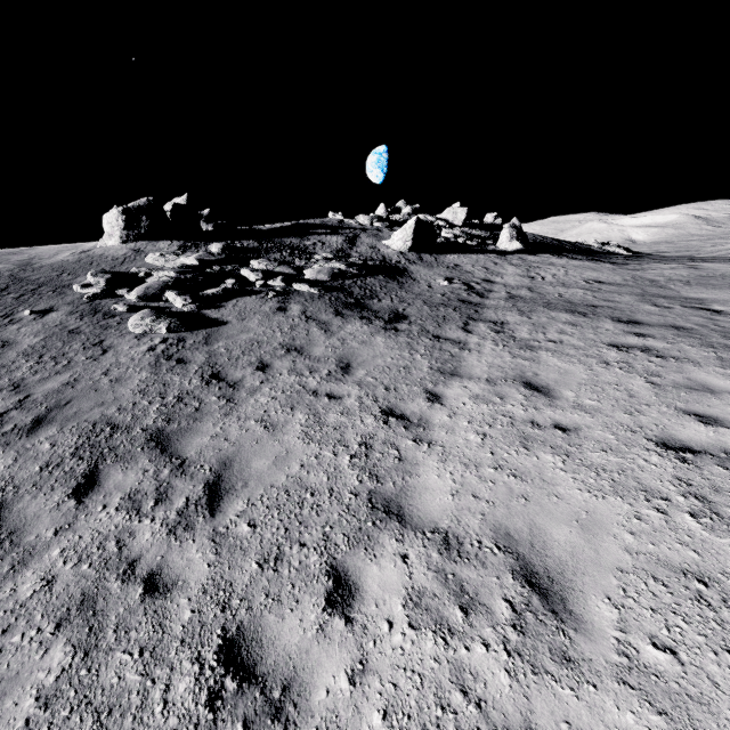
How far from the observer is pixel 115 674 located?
125 inches

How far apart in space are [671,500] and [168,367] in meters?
9.36

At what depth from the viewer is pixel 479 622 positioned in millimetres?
3268

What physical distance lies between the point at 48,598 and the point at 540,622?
4919mm

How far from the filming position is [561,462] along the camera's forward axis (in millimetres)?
5000

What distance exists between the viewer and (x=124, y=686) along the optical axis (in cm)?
310

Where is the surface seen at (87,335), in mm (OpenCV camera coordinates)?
(-7722, -809, 10148)

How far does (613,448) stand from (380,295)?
10.3 metres

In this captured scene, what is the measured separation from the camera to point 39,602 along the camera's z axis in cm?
381

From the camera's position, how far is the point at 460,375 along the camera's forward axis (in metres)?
7.93

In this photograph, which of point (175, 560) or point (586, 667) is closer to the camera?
point (586, 667)

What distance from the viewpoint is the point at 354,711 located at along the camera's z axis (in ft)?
9.26

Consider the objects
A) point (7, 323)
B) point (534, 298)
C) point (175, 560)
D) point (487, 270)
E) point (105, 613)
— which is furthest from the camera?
point (487, 270)

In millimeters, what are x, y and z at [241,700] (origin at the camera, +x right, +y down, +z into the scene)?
(-1003, 2721, 2957)

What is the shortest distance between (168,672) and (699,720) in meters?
4.05

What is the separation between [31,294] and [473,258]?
20795 millimetres

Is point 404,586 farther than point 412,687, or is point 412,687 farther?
point 404,586

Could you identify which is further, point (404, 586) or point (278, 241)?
point (278, 241)

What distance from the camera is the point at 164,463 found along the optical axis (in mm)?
5746

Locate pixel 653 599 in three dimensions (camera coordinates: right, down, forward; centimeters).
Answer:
(254, 206, 321)

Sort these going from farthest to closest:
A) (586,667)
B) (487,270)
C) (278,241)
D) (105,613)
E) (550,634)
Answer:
(278,241)
(487,270)
(105,613)
(550,634)
(586,667)

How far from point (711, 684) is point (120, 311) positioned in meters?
14.4

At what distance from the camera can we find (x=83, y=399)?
7.32 m
